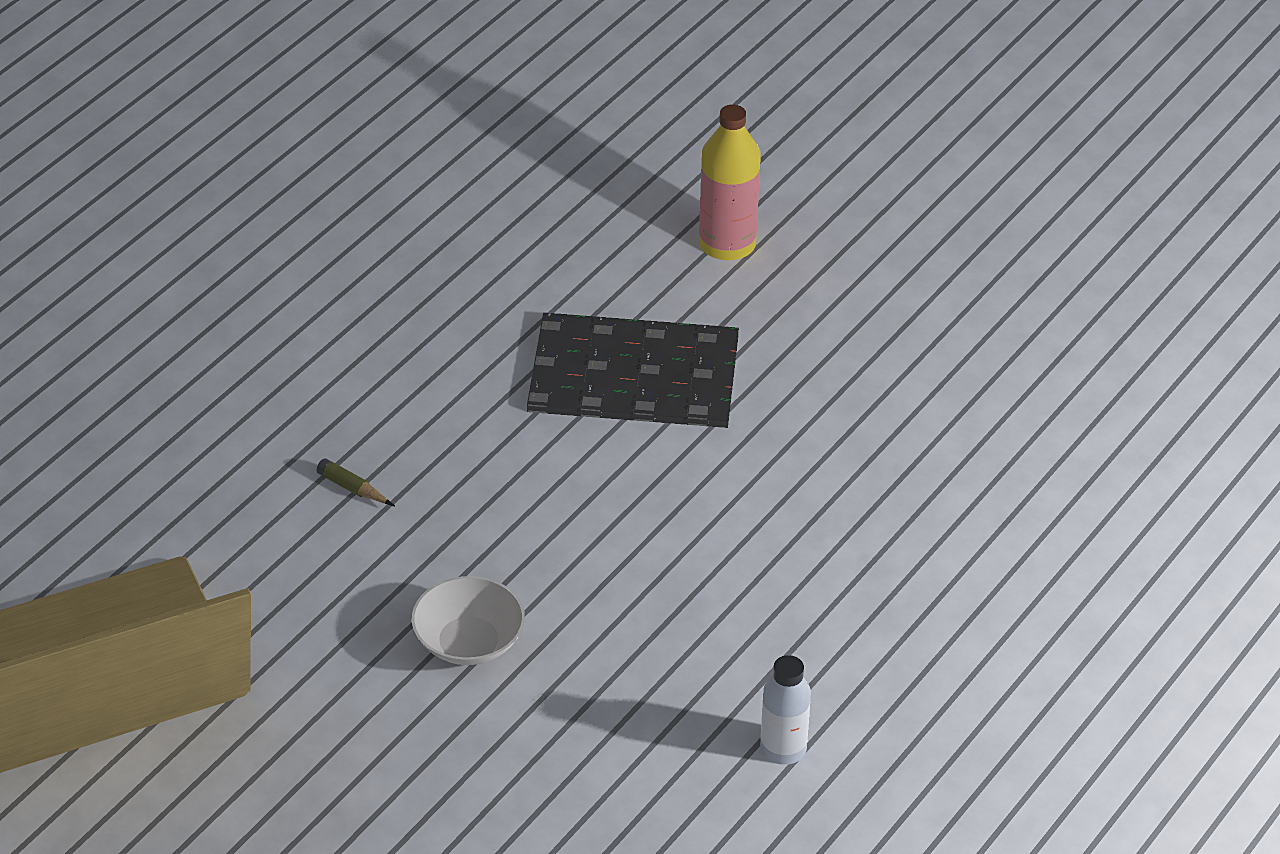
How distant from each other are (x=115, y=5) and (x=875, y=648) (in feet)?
4.62

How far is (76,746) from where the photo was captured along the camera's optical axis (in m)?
3.42

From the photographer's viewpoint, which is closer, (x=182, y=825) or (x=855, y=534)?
(x=182, y=825)

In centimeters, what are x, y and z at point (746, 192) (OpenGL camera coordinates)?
(12.2, 26.9, -390.6)

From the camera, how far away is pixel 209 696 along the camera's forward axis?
135.74 inches

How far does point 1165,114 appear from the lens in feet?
13.70

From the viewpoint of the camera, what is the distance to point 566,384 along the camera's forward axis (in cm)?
380.1

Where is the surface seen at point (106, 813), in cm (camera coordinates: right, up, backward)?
(-52.7, -38.2, -336.6)

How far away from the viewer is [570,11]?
4.31 metres

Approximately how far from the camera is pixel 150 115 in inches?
163.24

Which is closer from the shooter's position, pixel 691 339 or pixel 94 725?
pixel 94 725

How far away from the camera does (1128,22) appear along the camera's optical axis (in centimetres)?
430.8

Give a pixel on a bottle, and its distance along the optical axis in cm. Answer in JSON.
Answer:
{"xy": [729, 188], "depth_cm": 389.5}

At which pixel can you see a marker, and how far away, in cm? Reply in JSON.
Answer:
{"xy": [350, 481], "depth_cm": 367.8}

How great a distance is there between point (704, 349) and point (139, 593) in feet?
2.33

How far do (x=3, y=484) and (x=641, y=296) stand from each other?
759 millimetres

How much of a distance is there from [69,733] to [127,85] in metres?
1.08

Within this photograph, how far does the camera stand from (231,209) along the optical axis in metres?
4.02

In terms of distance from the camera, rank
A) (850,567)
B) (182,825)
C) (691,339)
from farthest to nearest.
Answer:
(691,339) > (850,567) > (182,825)
